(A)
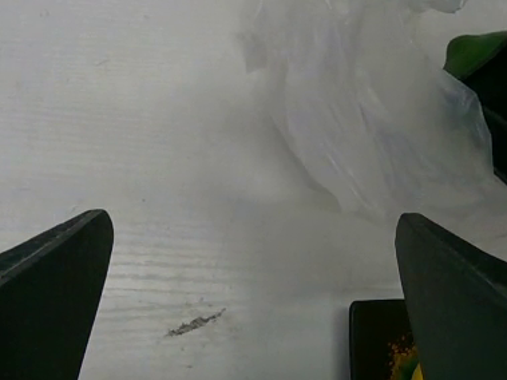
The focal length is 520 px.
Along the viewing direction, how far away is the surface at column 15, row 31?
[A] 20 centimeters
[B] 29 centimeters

[B]

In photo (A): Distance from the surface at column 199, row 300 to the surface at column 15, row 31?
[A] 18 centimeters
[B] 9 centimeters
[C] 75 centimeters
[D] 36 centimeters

[A]

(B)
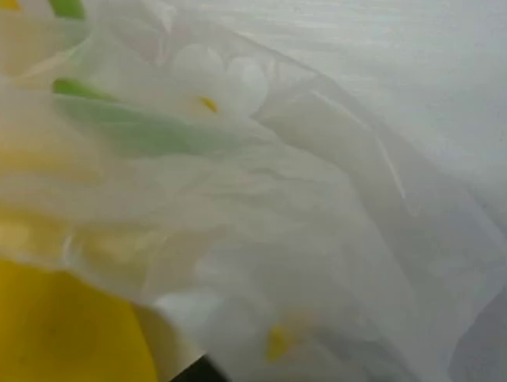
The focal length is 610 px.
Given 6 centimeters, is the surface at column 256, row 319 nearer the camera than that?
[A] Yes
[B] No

[B]

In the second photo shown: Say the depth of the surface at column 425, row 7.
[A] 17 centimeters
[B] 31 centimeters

[A]

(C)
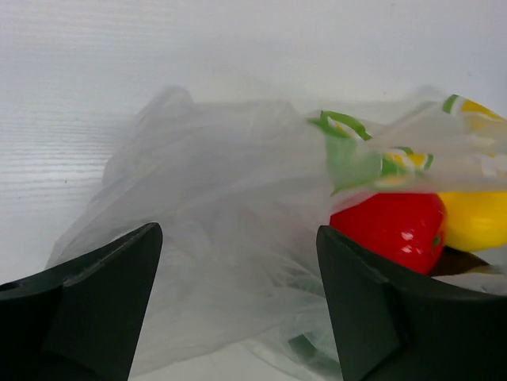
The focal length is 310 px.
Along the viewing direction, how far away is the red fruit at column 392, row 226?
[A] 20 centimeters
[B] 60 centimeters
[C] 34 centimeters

[A]

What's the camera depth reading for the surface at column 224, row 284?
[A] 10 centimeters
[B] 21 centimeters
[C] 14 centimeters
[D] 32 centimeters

[B]

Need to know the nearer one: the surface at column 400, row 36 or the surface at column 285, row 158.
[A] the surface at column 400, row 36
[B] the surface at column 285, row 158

[B]

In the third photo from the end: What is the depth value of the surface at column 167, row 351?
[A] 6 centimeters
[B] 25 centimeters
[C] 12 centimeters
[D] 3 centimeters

[B]

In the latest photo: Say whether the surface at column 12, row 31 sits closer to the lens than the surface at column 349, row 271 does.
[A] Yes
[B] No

[B]

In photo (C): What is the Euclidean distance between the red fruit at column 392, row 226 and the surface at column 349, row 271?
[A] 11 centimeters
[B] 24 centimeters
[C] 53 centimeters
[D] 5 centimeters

[A]

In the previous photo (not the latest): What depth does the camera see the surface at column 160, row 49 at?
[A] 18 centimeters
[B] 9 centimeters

[A]

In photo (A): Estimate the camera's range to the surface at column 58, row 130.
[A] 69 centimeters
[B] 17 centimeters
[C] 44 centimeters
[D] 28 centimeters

[D]

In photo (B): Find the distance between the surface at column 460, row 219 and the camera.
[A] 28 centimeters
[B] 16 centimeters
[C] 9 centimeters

[B]

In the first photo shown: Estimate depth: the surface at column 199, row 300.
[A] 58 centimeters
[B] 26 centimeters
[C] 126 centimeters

[B]

